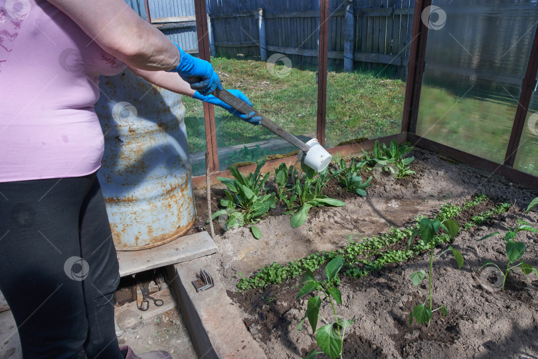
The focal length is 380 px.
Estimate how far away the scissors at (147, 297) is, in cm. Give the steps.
Opposite edges: (148, 283), (148, 310)
Actual size across the view ~ 16.3 cm
Size in the image = 310 - 283 = 27 px
Distance from the camera = focal length * actual size / size in the image = 380 * 16.3 / 27 = 229.4 cm
